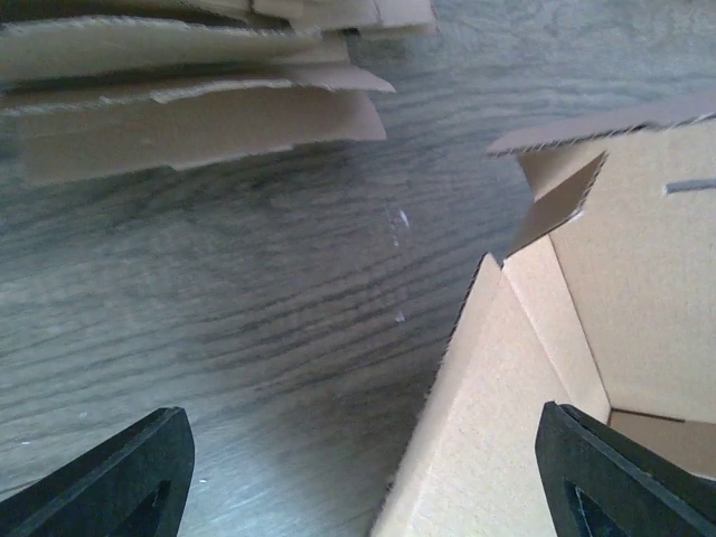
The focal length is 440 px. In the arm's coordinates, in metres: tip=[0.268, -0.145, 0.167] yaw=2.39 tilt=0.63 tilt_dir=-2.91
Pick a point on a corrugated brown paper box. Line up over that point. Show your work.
Corrugated brown paper box: at (93, 44)
Going straight down, the gripper lands at: (257, 357)
Error right in the picture ≈ -0.073 m
Error up in the picture ≈ 0.128 m
Picture right, in the arm's axes = (cos(yaw), sin(yaw)) = (cos(2.39), sin(2.39)) = (-0.731, 0.683)
Picture up, in the arm's axes = (-sin(yaw), cos(yaw)) = (-0.683, -0.731)
Move = error right × picture right + error up × picture up = -0.073 × (-0.731, 0.683) + 0.128 × (-0.683, -0.731) = (-0.034, -0.143) m
Target = tip + move = (0.268, -0.145) + (-0.034, -0.143) = (0.234, -0.288) m
Length of the move = √((-0.034)² + (-0.143)²) = 0.147 m
Already lined up (within 0.02 m)? 0.147 ≥ 0.02, so no
